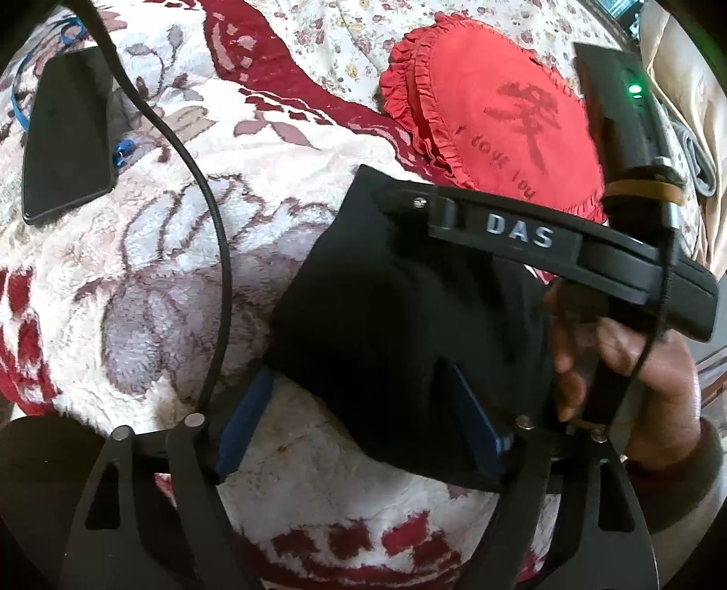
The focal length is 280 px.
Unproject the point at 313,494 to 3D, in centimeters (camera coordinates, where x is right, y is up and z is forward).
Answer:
(-2.2, -9.3, 10.7)

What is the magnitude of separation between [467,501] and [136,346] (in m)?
0.201

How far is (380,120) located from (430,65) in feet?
0.361

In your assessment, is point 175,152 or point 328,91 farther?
point 328,91

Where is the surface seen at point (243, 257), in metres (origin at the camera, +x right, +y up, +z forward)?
(-0.057, 0.020, 0.128)

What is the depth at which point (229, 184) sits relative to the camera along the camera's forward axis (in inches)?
5.89

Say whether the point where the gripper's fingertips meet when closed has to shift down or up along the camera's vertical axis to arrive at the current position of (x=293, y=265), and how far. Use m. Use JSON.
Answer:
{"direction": "up", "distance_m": 0.050}

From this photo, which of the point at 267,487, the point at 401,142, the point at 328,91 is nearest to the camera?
the point at 267,487

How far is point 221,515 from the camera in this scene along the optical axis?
43 millimetres

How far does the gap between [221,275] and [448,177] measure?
28.4 centimetres

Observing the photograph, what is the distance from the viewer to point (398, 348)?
0.122m

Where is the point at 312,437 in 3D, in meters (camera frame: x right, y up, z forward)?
(-0.022, -0.064, 0.116)

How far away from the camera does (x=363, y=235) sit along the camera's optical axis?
14.1 cm

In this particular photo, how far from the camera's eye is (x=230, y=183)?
0.150 m

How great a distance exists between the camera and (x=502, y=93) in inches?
9.98

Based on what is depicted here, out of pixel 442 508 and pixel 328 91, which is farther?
pixel 328 91

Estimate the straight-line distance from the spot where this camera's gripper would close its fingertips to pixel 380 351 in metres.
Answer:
0.018

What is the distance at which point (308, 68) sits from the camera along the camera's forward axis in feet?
1.065

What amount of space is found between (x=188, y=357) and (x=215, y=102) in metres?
0.250

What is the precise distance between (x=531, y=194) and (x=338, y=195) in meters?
0.291

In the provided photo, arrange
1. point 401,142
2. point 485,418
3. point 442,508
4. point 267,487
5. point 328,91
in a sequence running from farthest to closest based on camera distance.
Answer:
point 328,91, point 401,142, point 442,508, point 267,487, point 485,418

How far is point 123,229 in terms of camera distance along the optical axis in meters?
0.111

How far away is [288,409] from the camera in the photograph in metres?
0.115

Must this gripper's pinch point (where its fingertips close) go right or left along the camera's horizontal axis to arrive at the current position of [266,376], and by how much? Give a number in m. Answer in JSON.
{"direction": "left", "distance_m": 0.036}

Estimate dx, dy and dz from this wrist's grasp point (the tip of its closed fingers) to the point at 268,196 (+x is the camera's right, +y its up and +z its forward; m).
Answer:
(-0.056, 0.096, 0.026)

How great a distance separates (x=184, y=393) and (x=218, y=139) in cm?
17.9

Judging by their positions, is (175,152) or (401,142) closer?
(175,152)
